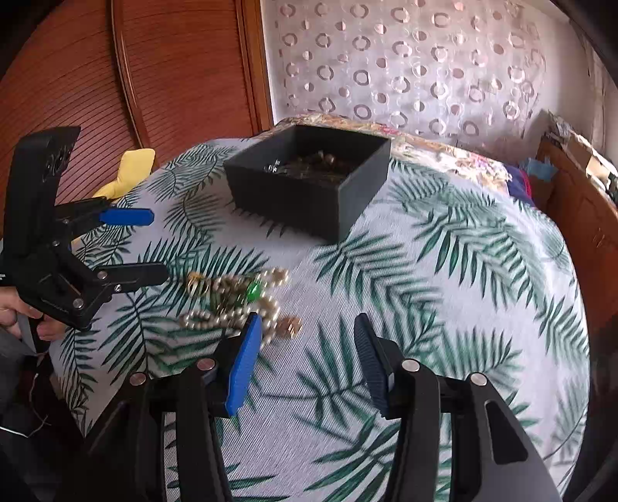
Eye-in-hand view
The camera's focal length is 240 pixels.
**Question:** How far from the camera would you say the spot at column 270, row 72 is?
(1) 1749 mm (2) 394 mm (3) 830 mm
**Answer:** (1)

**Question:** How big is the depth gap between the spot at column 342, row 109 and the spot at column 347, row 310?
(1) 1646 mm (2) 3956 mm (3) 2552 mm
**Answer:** (1)

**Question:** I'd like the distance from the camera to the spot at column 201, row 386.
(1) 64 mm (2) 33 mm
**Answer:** (1)

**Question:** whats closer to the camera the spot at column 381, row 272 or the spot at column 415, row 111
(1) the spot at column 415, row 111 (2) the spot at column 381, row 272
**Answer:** (2)

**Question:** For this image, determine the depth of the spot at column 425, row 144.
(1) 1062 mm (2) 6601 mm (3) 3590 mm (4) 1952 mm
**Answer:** (1)

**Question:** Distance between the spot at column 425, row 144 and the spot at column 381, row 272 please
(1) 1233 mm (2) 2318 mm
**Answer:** (1)

